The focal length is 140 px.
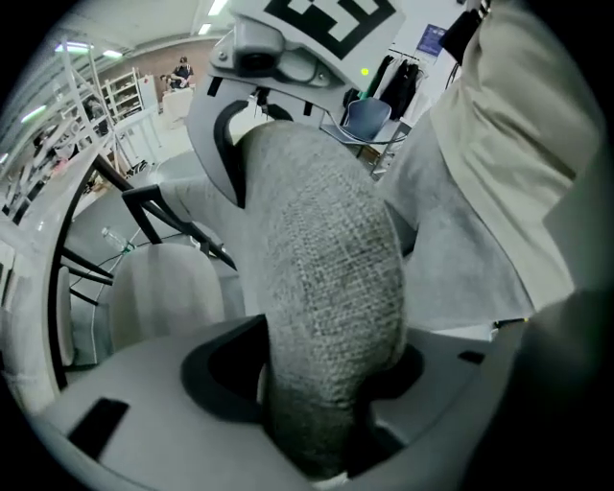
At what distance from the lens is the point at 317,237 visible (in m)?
0.112

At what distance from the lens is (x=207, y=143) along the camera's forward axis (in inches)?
4.01

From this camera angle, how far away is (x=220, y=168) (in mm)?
117

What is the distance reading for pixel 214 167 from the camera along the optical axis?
0.385 ft

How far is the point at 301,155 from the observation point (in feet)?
0.373

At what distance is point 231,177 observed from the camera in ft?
0.405
